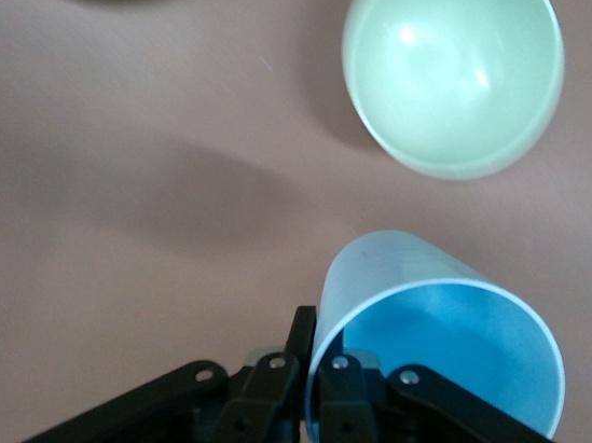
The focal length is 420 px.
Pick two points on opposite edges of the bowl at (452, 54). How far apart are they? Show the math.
Real size ≈ 13.3 cm
Edge pixels: (355, 106), (552, 7)
Size in pixels = √((552 - 355)² + (106 - 7)²) = 220 px
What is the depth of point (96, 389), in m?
0.307
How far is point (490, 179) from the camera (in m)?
0.322
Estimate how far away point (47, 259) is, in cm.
28.7
